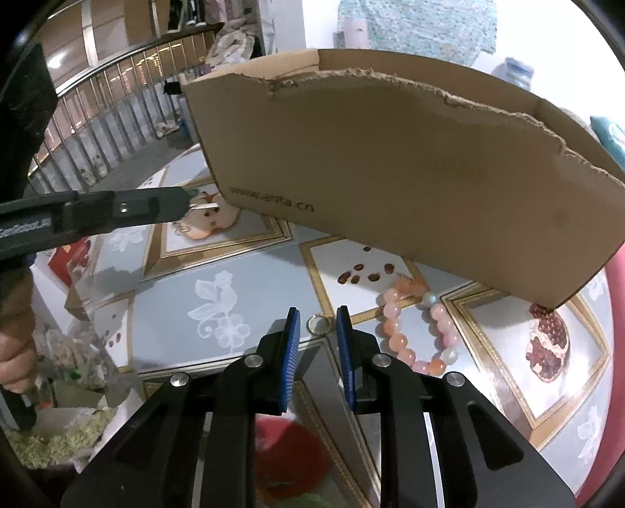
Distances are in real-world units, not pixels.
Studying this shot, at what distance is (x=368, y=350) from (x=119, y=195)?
0.13 metres

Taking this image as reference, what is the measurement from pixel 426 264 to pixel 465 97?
0.22m

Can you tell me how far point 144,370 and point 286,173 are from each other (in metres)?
0.16

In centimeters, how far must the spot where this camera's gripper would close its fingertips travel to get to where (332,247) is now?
5.4

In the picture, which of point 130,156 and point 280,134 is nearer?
point 280,134

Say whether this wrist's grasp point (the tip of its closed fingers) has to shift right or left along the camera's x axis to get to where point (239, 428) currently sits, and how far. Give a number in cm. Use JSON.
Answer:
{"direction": "left", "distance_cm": 2.1}

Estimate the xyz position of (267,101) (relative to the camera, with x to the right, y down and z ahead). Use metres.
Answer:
(-0.026, -0.079, 0.101)

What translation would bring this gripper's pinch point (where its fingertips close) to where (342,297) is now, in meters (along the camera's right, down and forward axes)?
(0.013, -0.013, 0.009)

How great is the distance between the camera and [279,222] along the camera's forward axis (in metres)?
0.18

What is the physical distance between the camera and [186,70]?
160.2 cm

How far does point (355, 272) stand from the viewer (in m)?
0.15

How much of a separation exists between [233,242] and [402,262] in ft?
0.39

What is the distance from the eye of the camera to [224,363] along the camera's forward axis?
4.58 inches

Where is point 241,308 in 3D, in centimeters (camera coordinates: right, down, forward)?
(-4.7, 3.1, 13.7)

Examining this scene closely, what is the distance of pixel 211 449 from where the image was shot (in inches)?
1.52

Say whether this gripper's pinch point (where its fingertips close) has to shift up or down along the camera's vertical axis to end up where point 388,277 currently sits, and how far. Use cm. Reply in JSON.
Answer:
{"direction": "up", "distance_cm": 2.4}

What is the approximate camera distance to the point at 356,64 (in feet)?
0.74

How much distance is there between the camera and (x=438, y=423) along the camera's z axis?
0.06 metres

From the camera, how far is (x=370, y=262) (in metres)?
0.15

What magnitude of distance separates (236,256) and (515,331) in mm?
197

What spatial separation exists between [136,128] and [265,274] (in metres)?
2.47

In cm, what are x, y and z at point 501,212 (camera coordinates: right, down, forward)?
(8.8, -2.2, 9.0)

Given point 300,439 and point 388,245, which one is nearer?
point 300,439

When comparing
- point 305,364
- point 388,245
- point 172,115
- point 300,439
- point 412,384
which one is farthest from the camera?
point 172,115

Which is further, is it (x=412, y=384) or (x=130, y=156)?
(x=130, y=156)

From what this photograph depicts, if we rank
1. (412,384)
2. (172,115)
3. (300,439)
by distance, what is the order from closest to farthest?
(412,384), (300,439), (172,115)

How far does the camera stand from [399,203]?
0.12 m
